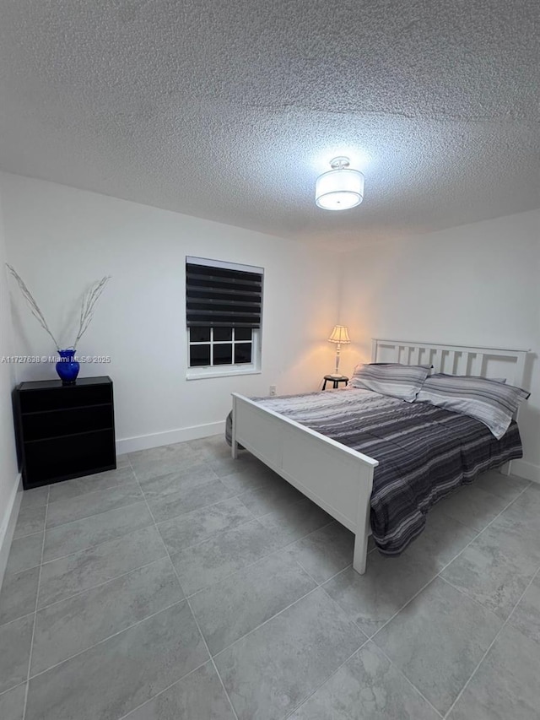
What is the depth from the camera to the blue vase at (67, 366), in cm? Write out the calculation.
Edges: (67, 349), (67, 384)
Real size parallel to the image plane ≈ 29.0 cm
Size in pixels = 384 - 349 = 35 px
Focal length ≈ 290 px
Depth = focal length · real size / size in pixels = 290 · 29.0 / 35 = 240.3 cm
